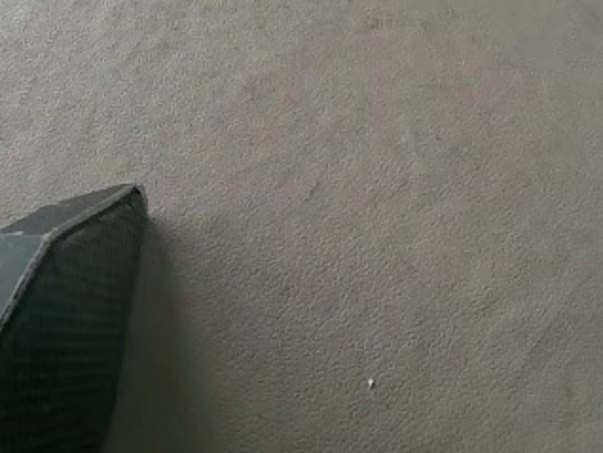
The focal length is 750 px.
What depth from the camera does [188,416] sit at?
0.308ft

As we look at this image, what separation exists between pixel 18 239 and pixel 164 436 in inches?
1.26

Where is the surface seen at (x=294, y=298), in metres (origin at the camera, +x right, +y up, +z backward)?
(-0.001, -0.009, -0.101)

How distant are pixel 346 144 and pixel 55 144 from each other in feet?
0.140

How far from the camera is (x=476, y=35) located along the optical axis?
125 millimetres

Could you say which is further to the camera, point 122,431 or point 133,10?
point 133,10

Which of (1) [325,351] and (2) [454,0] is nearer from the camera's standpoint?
(1) [325,351]

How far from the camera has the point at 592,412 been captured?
95 millimetres

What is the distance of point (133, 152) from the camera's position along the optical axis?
0.361 ft

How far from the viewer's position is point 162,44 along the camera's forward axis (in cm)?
11.9

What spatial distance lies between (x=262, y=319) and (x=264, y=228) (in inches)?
0.52

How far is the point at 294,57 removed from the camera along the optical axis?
119 mm

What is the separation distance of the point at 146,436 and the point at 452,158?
0.190 feet

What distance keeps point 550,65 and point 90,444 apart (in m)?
0.092

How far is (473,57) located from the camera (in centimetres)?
12.2

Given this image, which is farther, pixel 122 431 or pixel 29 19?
pixel 29 19

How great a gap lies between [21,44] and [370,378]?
75 millimetres

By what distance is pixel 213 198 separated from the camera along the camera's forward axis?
10.7 cm

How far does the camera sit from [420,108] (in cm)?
11.6

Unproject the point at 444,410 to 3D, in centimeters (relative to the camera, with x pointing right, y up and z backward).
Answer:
(1.8, -2.3, -9.4)

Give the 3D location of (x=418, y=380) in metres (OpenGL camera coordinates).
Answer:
(0.015, -0.019, -0.096)
